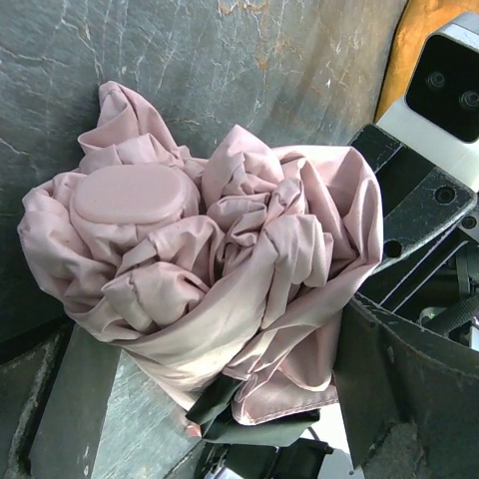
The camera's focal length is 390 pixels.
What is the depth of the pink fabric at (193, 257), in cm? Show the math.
Physical span: about 8.1 cm
Edge pixels: (26, 211), (348, 300)
Span in the image = sqrt((348 - 26)^2 + (300 - 211)^2) = 334 px
Distance from the camera = focal length * physical span / span in the image = 390 * 8.1 / 334 = 9.5 cm
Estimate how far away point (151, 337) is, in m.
0.088
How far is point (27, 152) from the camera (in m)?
0.090
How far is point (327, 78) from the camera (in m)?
0.286
